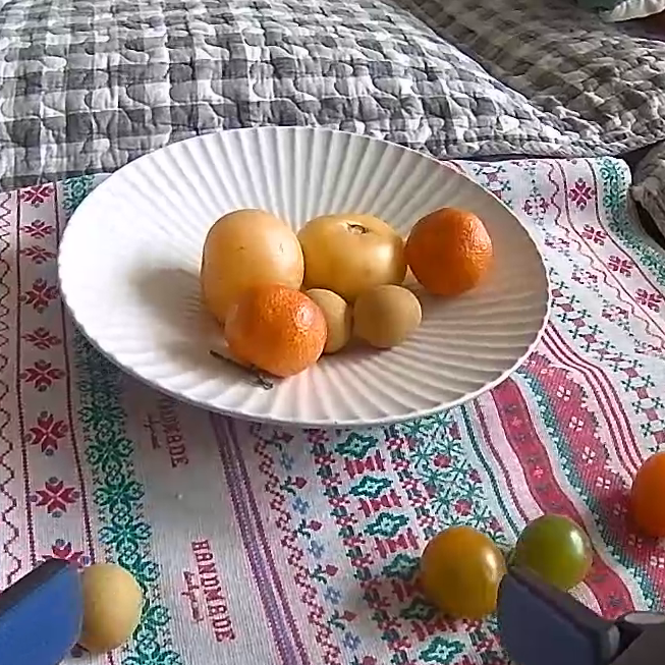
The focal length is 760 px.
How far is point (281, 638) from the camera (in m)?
0.240
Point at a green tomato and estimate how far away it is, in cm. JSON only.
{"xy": [553, 551], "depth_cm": 24.6}
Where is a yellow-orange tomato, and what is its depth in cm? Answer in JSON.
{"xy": [461, 571], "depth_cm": 24.0}
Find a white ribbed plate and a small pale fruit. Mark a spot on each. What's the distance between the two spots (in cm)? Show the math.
White ribbed plate: pixel (130, 274), depth: about 32.3 cm
Small pale fruit: pixel (112, 605), depth: about 22.6 cm
Gap across the image: about 11.9 cm
Depth gap = 32.3 - 22.6 = 9.7 cm
Total distance = sqrt(gap across the image^2 + depth gap^2) = sqrt(11.9^2 + 9.7^2) = 15.4 cm
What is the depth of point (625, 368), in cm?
32.6
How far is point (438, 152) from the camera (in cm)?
42.4
